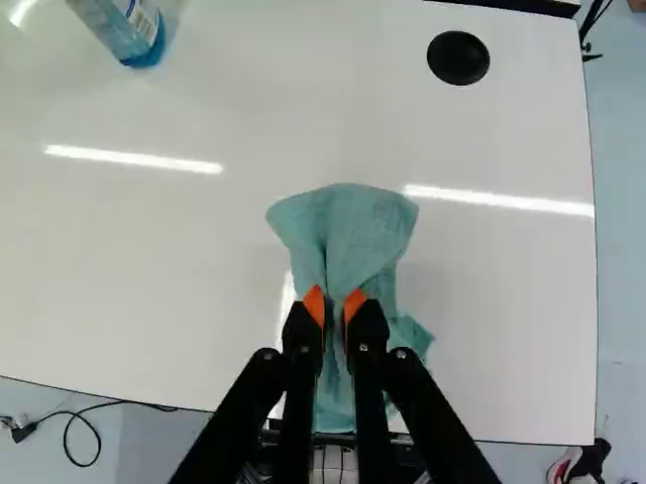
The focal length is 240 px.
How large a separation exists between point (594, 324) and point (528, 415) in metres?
0.141

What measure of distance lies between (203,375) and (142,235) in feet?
0.645

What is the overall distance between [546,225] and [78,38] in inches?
29.14

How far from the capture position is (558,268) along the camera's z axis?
0.983 ft

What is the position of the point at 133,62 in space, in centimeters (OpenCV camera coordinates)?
(-28.0, -26.5, 33.0)

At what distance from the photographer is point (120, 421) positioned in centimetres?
100.6

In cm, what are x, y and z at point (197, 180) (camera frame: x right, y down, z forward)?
(-18.1, -9.3, 32.2)

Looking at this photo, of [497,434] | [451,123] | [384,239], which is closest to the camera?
[384,239]

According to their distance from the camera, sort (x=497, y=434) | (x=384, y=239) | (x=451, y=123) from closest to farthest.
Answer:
1. (x=384, y=239)
2. (x=497, y=434)
3. (x=451, y=123)

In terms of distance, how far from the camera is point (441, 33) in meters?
0.344

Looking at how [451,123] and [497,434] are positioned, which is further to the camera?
[451,123]

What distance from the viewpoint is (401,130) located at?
1.071 ft

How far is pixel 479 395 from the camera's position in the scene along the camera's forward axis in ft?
0.924

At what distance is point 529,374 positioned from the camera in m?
0.284

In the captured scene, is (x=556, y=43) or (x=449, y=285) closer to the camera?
(x=449, y=285)

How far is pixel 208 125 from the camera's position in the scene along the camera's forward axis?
0.332 m

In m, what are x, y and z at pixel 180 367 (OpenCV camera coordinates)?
(-0.186, 0.145, 0.292)

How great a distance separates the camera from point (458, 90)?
13.11 inches

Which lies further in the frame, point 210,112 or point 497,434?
point 210,112

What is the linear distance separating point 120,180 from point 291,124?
24.5cm

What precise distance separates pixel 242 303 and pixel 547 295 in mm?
382

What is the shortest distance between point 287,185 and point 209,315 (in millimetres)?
193

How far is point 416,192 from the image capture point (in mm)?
315
